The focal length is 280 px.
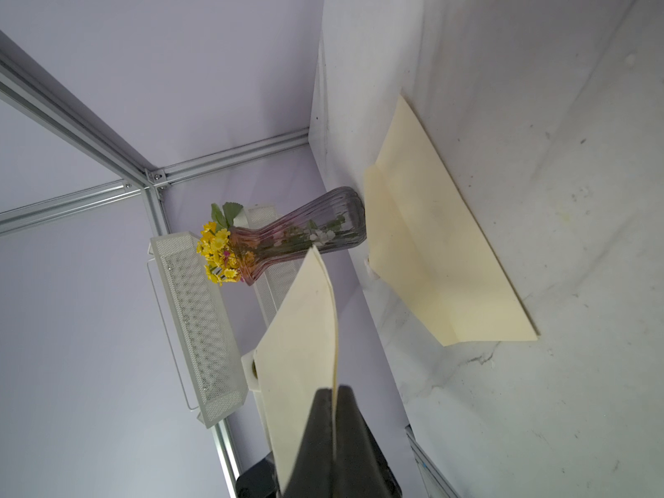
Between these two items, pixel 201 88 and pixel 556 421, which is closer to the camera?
pixel 556 421

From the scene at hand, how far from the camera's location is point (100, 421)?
1.959 ft

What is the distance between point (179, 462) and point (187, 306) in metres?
0.34

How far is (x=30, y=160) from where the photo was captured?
0.47 m

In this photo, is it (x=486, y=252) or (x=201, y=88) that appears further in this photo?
(x=201, y=88)

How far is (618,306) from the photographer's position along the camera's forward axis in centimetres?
14.5

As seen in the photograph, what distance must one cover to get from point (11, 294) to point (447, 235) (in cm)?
86.0

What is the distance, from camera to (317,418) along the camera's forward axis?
0.258 feet

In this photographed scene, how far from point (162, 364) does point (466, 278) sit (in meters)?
0.65

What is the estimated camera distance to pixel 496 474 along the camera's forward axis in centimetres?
32.8

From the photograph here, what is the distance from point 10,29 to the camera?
0.29m

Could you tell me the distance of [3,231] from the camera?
1.947 feet

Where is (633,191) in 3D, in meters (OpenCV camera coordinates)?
(0.135, -0.024, 0.124)

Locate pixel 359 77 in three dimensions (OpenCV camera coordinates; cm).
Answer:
(3.3, -19.3, 33.2)

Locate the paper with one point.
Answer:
(296, 345)

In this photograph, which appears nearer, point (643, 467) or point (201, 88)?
point (643, 467)

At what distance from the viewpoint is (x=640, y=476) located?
0.17m

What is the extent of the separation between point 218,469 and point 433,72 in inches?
30.74

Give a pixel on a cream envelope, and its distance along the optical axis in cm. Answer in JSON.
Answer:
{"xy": [434, 241], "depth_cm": 29.1}
